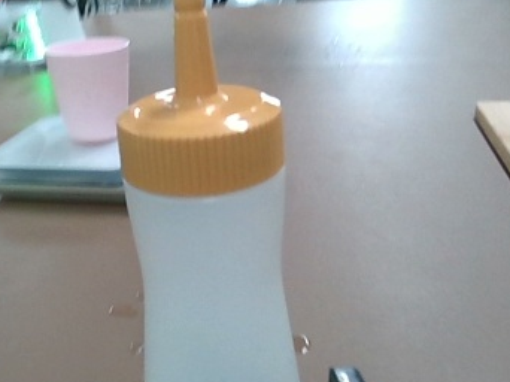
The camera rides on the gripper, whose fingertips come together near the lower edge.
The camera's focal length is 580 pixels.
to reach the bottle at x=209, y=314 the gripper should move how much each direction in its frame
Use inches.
Right by 0.5 inches, up by 0.5 inches, forward by 0.8 inches
